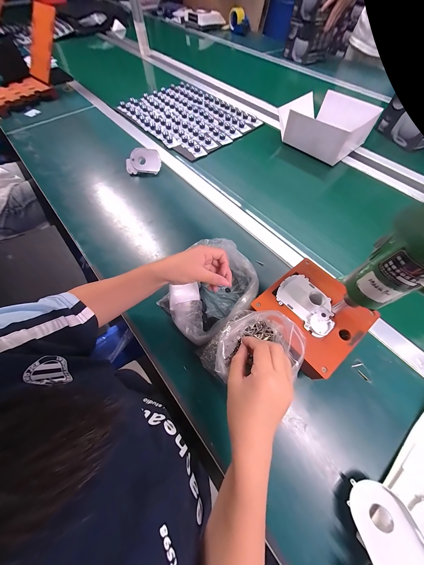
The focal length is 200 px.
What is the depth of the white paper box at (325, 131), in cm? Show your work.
Edges: (280, 106), (361, 146)
True size ~ 29.0 cm
Size in the image = sqrt((361 - 280)**2 + (146 - 106)**2) = 90 px
Depth = focal length * true size / size in the image = 200 * 29.0 / 90 = 64.4 cm
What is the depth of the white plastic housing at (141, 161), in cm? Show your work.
Edges: (125, 162), (161, 162)
True size ~ 11.1 cm
Size in the image = 161 - 125 = 36 px
Depth = focal length * true size / size in the image = 200 * 11.1 / 36 = 61.7 cm
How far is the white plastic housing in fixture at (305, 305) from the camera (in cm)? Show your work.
Edges: (283, 280), (333, 328)
True size ~ 11.2 cm
Size in the image = sqrt((333 - 283)**2 + (328 - 280)**2) = 69 px
Depth = focal length * true size / size in the image = 200 * 11.2 / 69 = 32.5 cm
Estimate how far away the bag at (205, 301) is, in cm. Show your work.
Edges: (173, 321), (247, 258)
True size ~ 19.4 cm
Size in the image = sqrt((247 - 173)**2 + (321 - 258)**2) = 97 px
Depth = focal length * true size / size in the image = 200 * 19.4 / 97 = 40.0 cm
